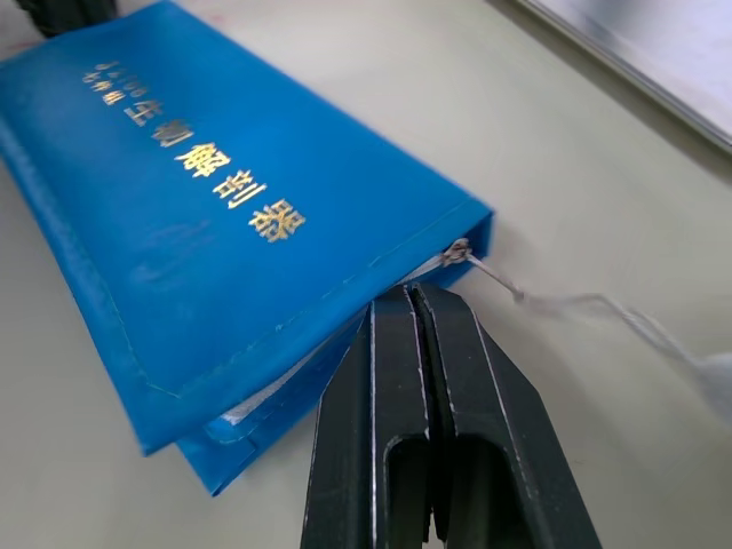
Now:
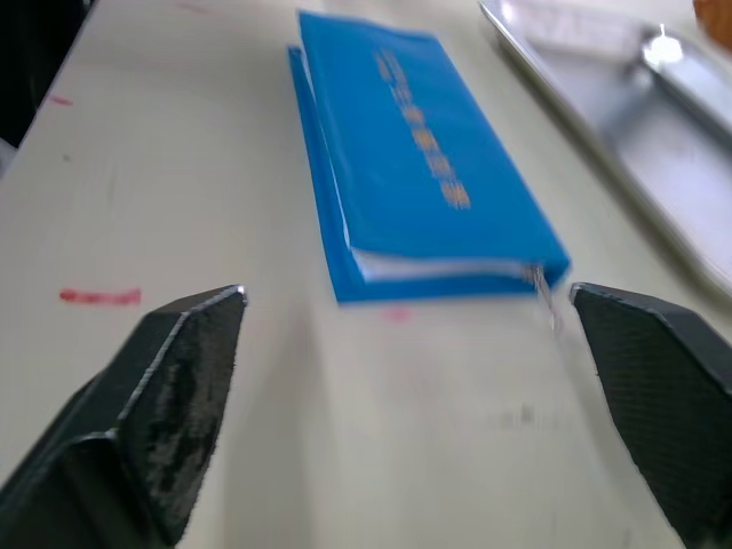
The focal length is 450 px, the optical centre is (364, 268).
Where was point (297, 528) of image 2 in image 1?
out of view
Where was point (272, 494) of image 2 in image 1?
out of view
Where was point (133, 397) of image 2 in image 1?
on the gripper
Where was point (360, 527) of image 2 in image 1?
out of view
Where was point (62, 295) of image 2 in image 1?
out of view
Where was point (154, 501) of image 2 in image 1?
on the gripper
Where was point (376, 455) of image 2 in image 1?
out of view
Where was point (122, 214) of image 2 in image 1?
out of view
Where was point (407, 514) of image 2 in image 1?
out of view
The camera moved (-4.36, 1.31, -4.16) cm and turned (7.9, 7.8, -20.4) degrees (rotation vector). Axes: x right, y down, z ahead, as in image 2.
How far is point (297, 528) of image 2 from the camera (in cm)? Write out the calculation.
Match in image 1: out of view, so can't triangulate
Depth ≈ 10.2 cm
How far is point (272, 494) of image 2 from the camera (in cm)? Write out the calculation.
Match in image 1: out of view, so can't triangulate
Depth ≈ 10.5 cm
